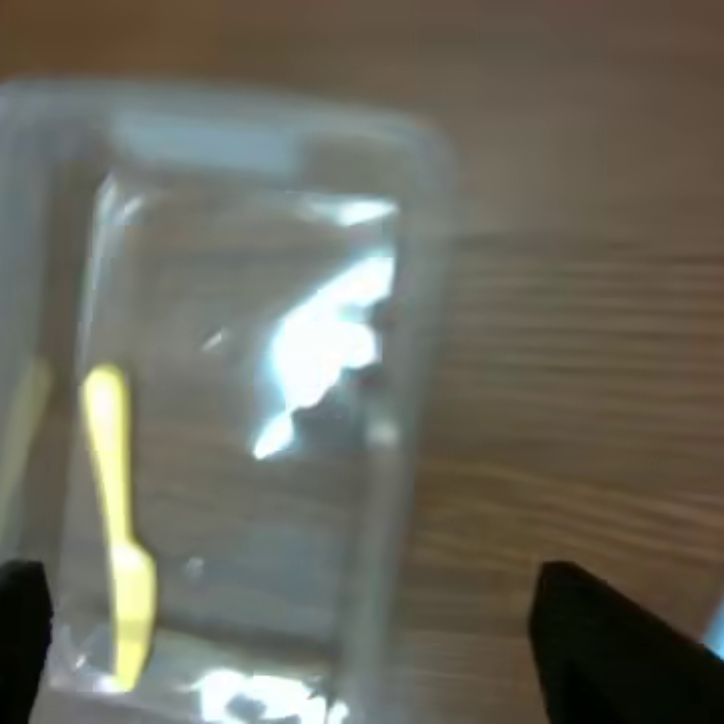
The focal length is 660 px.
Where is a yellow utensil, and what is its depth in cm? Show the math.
Location: (105, 391)
Endpoints: (105, 364), (140, 676)
Apparent span = sqrt((140 - 105)**2 + (676 - 364)**2) = 314 px
True span ~ 17.4 cm
Depth = focal length * true span / apparent span = 660 * 17.4 / 314 = 36.6 cm
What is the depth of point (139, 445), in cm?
35.7
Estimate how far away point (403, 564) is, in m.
0.34
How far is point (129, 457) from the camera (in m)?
0.36
